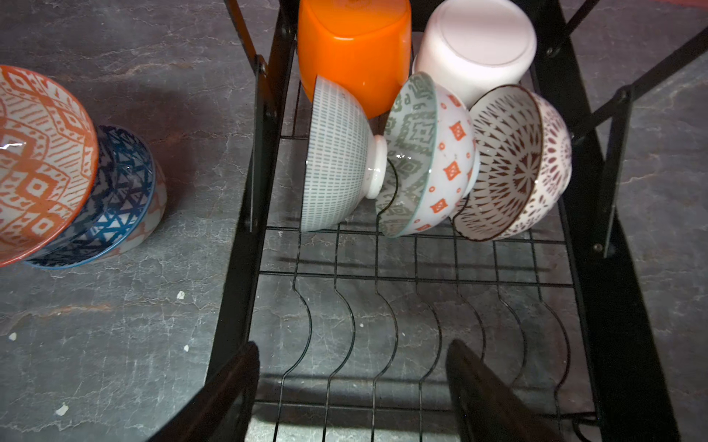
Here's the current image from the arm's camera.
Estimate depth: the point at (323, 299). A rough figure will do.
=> About 23 cm
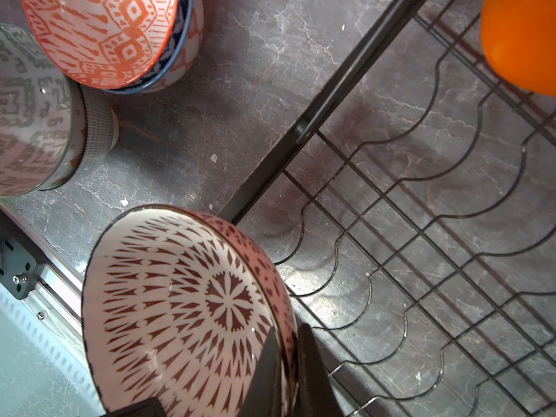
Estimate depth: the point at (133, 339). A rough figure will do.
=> About 13 cm
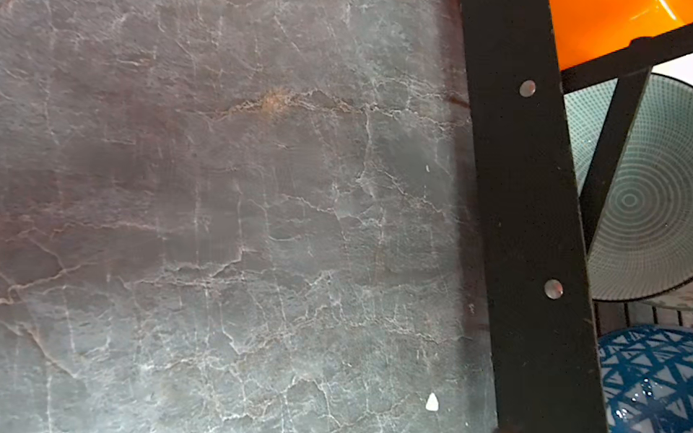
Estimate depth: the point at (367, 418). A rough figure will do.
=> About 25 cm
